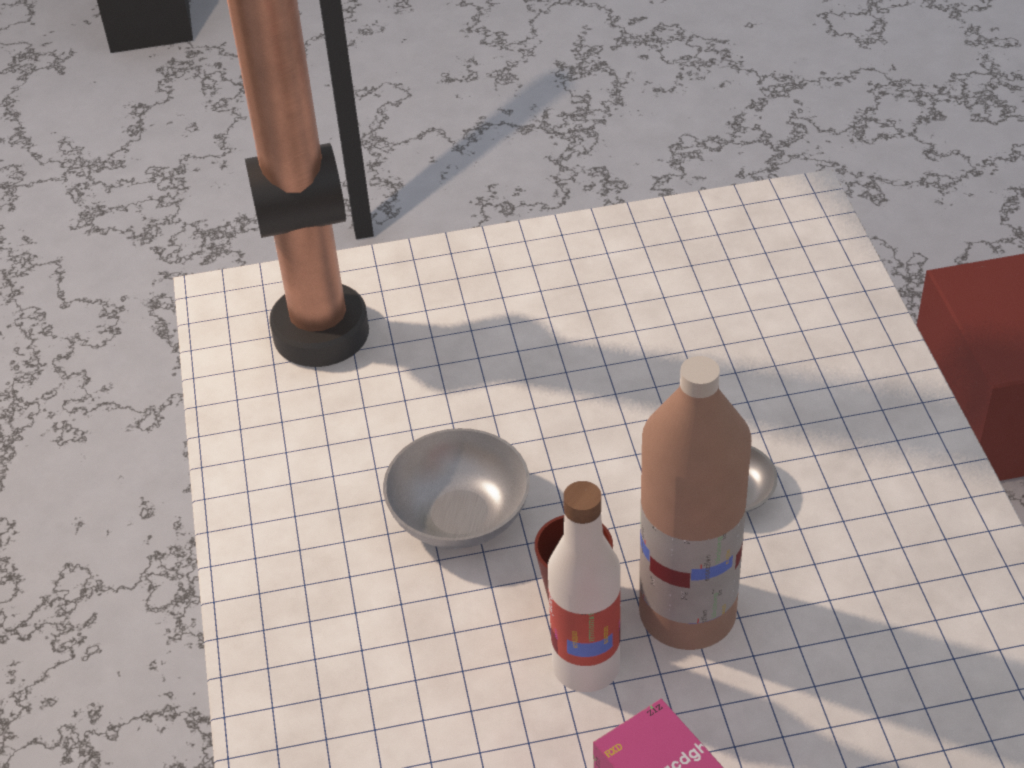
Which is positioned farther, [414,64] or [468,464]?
[414,64]

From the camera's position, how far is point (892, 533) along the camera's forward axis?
1552 millimetres

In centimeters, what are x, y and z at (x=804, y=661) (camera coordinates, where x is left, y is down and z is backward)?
(-25.7, 24.4, -145.8)

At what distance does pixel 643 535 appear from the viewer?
1405 millimetres

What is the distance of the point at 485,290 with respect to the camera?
1.809 m

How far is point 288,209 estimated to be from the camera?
1.595 meters

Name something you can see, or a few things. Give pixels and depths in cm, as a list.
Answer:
- bowl (456, 487): 161.0 cm

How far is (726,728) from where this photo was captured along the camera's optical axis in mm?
1415

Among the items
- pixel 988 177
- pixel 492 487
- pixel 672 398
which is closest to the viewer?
pixel 672 398

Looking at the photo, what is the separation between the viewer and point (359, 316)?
1.738 metres

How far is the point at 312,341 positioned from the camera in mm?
1716

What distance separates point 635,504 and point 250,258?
5.792 feet

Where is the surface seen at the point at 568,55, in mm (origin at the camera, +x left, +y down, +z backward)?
(-123, -717, -3619)

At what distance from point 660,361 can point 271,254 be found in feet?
5.336

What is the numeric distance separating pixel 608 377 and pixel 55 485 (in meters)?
1.427

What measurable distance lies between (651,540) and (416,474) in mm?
302

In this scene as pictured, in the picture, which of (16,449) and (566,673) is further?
(16,449)

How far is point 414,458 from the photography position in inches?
63.01
